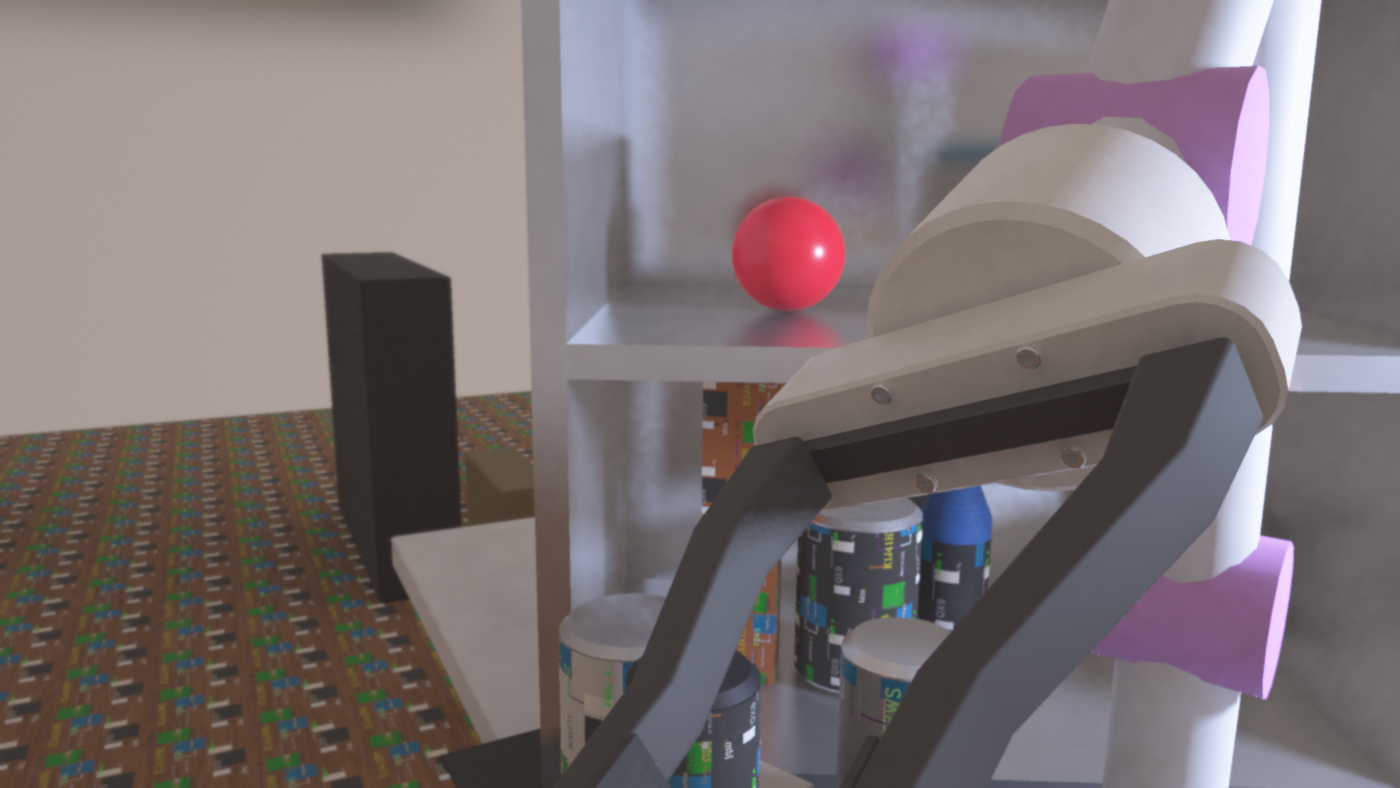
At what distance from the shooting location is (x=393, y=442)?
2.559 metres

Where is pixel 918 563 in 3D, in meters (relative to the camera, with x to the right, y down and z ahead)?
(0.130, 0.101, 0.613)

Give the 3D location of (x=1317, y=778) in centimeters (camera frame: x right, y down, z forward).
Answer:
(32.1, 20.0, 53.5)

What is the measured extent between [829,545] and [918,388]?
0.389 metres

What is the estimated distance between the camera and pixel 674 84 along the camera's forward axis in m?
0.710

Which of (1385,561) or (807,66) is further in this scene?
(807,66)

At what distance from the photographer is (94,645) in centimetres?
238.9

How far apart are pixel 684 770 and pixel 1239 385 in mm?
271

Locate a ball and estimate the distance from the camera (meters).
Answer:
[788, 253], 0.575 meters

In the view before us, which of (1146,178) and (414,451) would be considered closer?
(1146,178)

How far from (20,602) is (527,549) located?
236.9cm

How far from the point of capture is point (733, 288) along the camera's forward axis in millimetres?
729

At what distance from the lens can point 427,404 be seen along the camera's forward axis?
2.578m

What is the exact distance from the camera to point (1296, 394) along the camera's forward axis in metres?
0.636

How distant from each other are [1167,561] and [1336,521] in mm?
535

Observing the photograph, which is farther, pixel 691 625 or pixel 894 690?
pixel 894 690

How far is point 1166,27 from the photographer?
0.307 metres

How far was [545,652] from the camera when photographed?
525 millimetres
